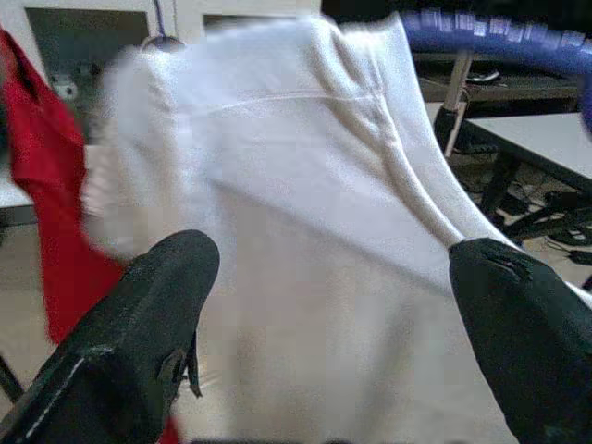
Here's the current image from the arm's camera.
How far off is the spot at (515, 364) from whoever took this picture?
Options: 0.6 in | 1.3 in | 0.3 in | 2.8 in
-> 2.8 in
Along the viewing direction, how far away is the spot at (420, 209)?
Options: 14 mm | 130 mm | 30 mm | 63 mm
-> 130 mm
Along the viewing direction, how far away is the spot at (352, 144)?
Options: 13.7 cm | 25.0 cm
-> 13.7 cm
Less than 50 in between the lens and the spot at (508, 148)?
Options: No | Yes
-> Yes
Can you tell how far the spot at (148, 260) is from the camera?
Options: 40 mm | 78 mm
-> 78 mm
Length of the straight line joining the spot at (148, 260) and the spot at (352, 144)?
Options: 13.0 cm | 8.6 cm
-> 8.6 cm
